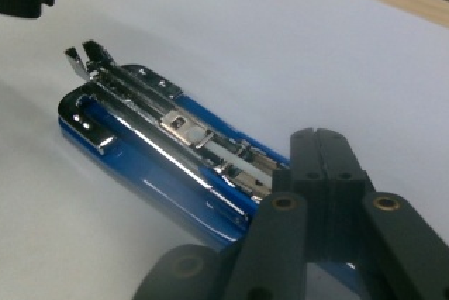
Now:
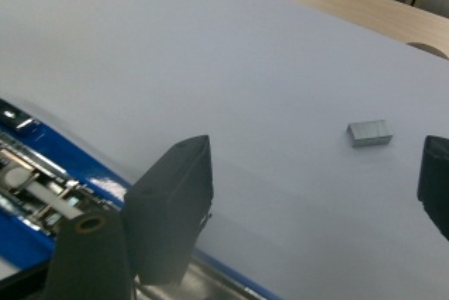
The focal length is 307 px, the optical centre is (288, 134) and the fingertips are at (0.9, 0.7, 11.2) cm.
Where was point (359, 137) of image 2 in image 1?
out of view
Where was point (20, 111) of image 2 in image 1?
[170, 83]
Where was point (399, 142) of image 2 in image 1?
out of view
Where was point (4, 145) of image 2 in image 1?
[177, 108]
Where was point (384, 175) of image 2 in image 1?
out of view
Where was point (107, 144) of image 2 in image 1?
[240, 121]
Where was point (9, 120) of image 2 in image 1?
[164, 89]
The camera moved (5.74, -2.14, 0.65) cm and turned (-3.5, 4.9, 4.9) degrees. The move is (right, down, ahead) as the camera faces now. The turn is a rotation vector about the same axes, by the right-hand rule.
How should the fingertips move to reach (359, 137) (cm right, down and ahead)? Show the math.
Same point in image 1: out of view, so can't triangulate
Estimated depth ~ 17.8 cm
Right of the camera = (x - centre x) * depth / focal length = (359 - 288) * 17.8 / 307 = 4.1 cm
Down from the camera = (y - centre y) * depth / focal length = (137 - 134) * 17.8 / 307 = 0.2 cm
From the fingertips = (right, down, depth) - fingertips = (4.1, 0.2, 17.8) - (0.9, 0.7, 11.2) = (3.2, -0.5, 6.6) cm
Between the fingers? no
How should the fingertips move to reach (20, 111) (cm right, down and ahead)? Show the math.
Same point in image 1: (170, 83)
Lens distortion: small
With the camera's turn undone = (170, 83) rotated by (3.5, -4.9, -4.9) degrees = (132, 73)
Disparity in x = 132 - 20 = 112 px
Pixels from centre = 132 - 288 = -156 px
Depth = (focal length * move right - pixels from centre * move ahead) / disparity = (307 * 5.74 - (-156) * 0.65) / 112 = (1762.18 - (-101.4)) / 112 = 1863.58 / 112 = 16.6 cm
Right of the camera = (x - centre x) * depth / focal length = (20 - 288) * 16.6 / 307 = -14.5 cm
Down from the camera = (y - centre y) * depth / focal length = (111 - 134) * 16.6 / 307 = -1.2 cm
From the fingertips = (right, down, depth) - fingertips = (-14.5, -1.2, 16.6) - (0.9, 0.7, 11.2) = (-15.4, -1.9, 5.4) cm
Between the fingers? no
